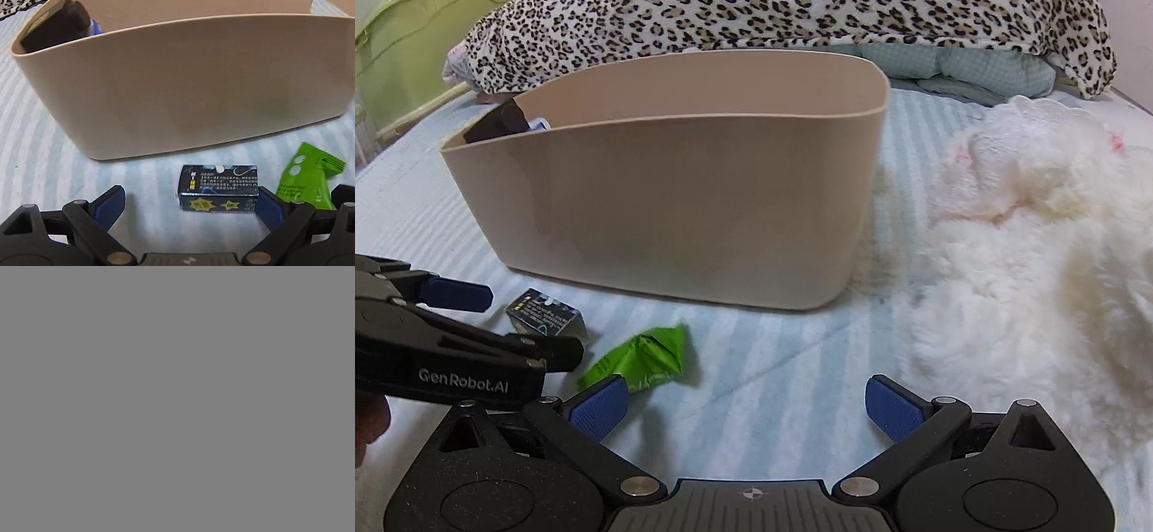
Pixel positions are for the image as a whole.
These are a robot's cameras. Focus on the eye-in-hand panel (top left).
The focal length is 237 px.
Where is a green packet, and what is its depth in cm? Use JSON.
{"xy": [310, 180], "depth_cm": 14.6}
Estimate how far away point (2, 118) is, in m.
0.219
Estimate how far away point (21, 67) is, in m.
0.109
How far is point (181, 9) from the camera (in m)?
0.275
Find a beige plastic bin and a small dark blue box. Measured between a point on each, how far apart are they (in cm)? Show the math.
Beige plastic bin: pixel (189, 79), depth ~ 12.7 cm
Small dark blue box: pixel (218, 192), depth ~ 13.6 cm
Difference in the image plane ~ 6.7 cm
Depth difference = 13.6 - 12.7 = 0.9 cm
Distance = sqrt(difference in the image plane**2 + depth difference**2) = sqrt(6.7**2 + 0.9**2) = 6.8 cm
